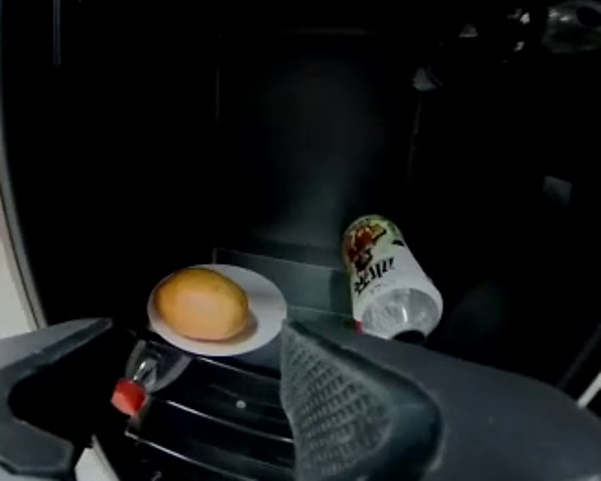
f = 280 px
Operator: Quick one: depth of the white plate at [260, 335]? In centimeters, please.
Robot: 31 cm
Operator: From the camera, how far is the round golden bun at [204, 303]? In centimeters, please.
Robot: 26 cm
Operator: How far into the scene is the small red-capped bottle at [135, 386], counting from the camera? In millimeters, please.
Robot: 246 mm
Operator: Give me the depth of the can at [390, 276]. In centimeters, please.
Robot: 31 cm
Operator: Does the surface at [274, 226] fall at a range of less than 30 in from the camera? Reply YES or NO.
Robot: YES
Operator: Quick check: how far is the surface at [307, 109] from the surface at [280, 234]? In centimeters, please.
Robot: 21 cm
